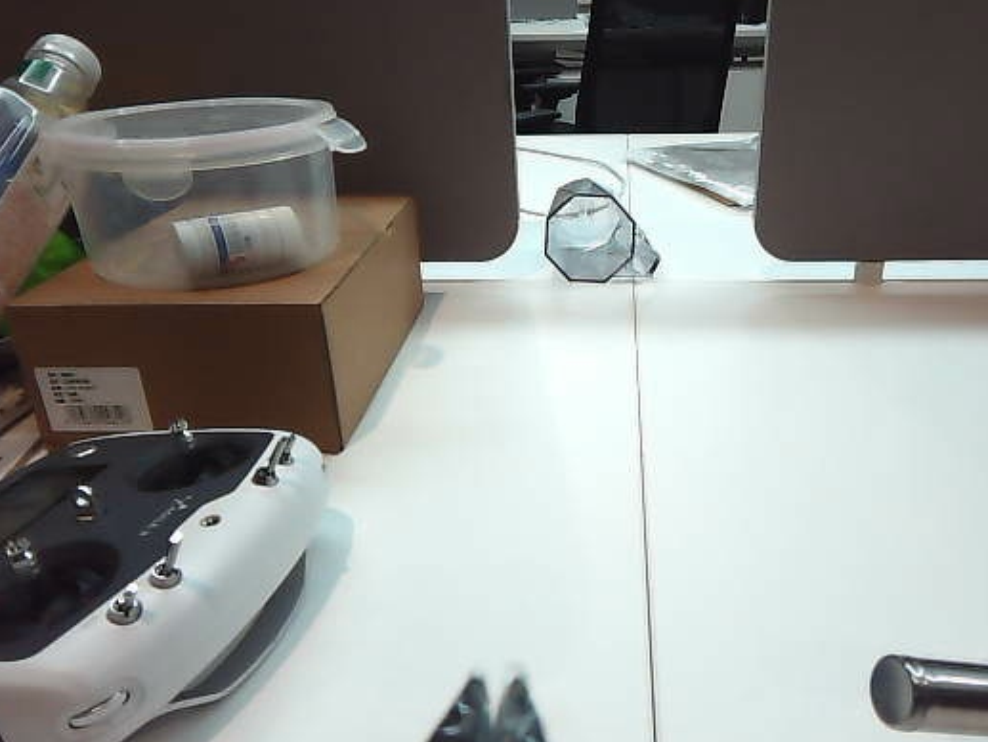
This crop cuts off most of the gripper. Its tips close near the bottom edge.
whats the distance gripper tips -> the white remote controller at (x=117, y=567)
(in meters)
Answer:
The white remote controller at (x=117, y=567) is 0.279 meters away.
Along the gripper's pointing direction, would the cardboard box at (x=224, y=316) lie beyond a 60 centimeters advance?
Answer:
no
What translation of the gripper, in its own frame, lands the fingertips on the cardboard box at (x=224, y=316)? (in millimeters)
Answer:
Measured from the fingertips in the gripper frame, the cardboard box at (x=224, y=316) lies 186 millimeters left, 123 millimeters down and 356 millimeters forward.
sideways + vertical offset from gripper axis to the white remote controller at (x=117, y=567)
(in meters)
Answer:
To center the white remote controller at (x=117, y=567) on the tool axis, the gripper moves 0.163 meters left and 0.140 meters down.
